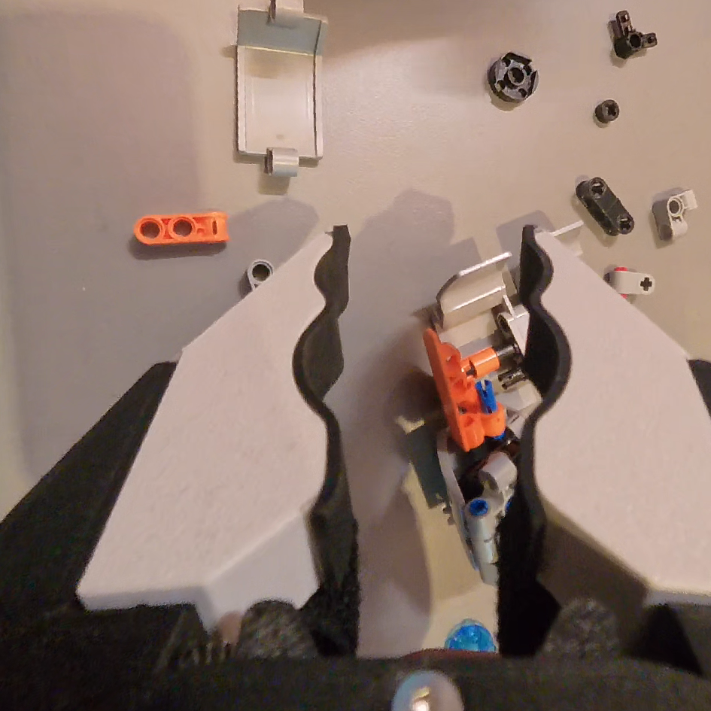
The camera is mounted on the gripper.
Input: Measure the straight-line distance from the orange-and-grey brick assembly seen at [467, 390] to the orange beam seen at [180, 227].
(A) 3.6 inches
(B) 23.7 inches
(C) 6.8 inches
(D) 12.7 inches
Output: (A)
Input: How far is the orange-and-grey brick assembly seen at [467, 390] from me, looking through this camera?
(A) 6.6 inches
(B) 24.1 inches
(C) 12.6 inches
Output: (A)
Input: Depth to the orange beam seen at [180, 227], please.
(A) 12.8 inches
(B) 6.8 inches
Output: (B)
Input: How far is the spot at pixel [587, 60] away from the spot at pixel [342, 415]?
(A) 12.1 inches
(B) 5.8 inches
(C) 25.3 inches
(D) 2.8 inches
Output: (B)
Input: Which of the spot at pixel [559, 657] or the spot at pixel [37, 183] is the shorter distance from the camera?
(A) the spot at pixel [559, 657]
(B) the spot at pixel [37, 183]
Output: (A)
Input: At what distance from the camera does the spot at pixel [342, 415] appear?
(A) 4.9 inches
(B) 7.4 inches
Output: (B)
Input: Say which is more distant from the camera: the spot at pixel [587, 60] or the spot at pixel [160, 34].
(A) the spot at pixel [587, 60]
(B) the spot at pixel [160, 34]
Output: (A)
